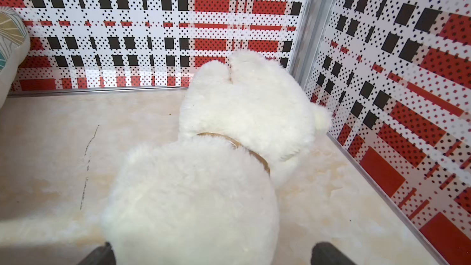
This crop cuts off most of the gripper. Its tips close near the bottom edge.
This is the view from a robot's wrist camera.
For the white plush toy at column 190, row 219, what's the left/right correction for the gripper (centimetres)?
1.2 centimetres to the left.
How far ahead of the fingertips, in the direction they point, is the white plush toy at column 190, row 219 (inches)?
1.0 inches.
